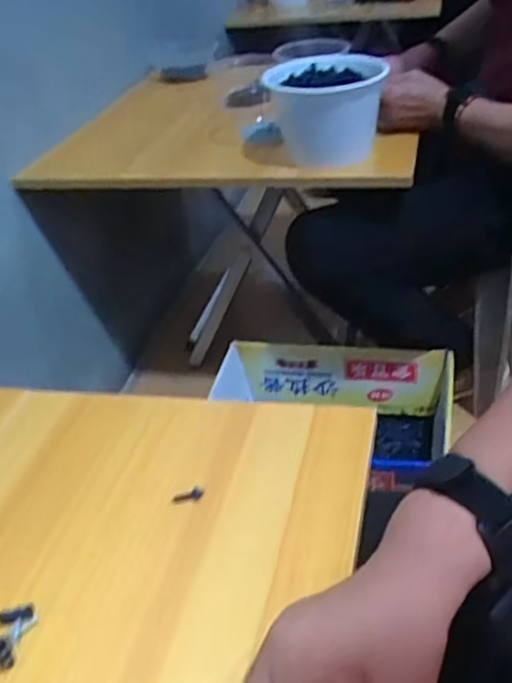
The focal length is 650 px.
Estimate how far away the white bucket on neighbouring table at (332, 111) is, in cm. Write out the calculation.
Edge pixels: (260, 81), (386, 81)
True span ≈ 18.4 cm
Span in the image = 386 - 260 = 126 px
Distance from the camera = focal length * true span / span in the image = 650 * 18.4 / 126 = 94.9 cm
